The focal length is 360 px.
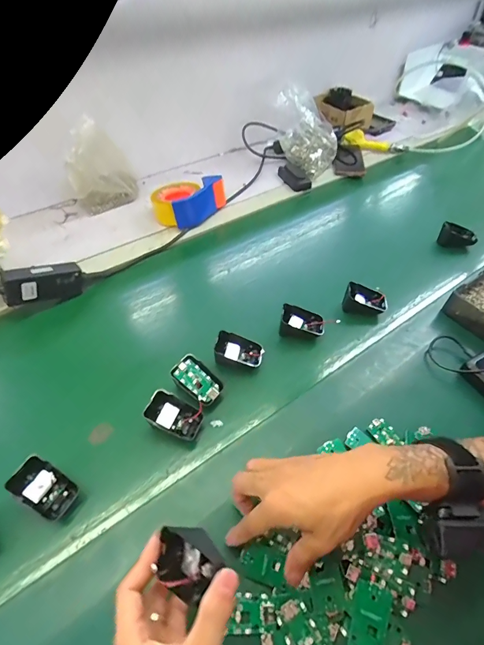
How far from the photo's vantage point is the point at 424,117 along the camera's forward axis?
1193 millimetres

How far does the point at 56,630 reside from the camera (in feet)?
1.131

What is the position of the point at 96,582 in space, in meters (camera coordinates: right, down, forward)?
(-0.149, 0.267, 0.370)

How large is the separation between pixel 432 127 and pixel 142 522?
56.26 inches

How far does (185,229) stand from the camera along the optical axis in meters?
0.750

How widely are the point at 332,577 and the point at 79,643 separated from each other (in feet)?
0.824

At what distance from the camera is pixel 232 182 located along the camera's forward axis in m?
0.894

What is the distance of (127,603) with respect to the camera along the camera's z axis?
0.887 feet

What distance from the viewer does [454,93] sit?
1.198 metres

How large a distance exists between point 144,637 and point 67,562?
0.156 metres

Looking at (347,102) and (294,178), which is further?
(347,102)

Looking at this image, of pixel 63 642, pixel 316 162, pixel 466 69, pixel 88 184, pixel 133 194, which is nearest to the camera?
pixel 63 642

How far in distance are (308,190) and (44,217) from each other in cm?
60.6

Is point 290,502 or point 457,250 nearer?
point 290,502

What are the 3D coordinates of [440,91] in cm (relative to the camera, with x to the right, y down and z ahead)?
(69.9, -81.2, 126.7)

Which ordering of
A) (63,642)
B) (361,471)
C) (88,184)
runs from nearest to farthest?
(361,471)
(63,642)
(88,184)

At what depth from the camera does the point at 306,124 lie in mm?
914

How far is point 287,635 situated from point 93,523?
0.224 metres

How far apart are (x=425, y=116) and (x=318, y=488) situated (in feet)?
4.353

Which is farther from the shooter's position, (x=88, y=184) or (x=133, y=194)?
(x=133, y=194)

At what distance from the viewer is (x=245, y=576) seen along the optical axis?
35.9cm

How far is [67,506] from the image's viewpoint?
0.402m

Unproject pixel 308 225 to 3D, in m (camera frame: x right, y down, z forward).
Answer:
(0.147, -0.215, 0.797)
